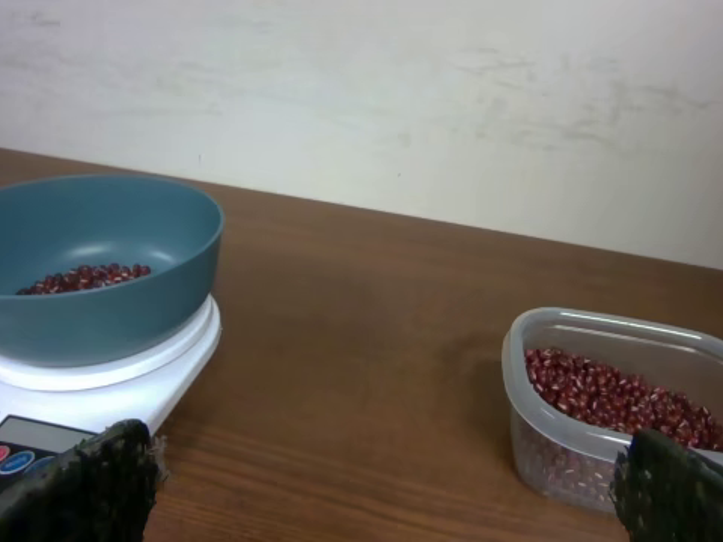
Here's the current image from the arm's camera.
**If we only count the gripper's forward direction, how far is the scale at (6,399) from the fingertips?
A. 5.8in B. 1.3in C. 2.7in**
A

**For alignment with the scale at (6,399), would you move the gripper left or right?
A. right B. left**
B

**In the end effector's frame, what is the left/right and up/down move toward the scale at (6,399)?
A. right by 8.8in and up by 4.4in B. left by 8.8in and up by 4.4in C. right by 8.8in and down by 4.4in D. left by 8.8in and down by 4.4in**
D

